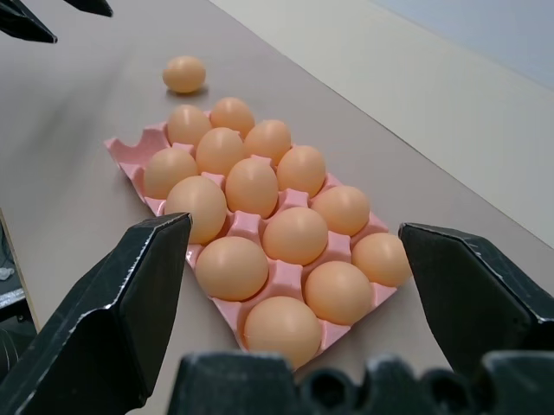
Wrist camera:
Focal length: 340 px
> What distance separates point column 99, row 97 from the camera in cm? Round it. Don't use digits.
thirty-seven centimetres
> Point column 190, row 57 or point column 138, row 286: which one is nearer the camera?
point column 138, row 286
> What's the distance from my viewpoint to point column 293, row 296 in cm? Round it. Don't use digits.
twenty centimetres
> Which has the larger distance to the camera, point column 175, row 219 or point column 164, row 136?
point column 164, row 136
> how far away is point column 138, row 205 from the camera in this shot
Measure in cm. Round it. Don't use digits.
twenty-eight centimetres
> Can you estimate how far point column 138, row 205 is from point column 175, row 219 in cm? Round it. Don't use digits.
twenty-one centimetres
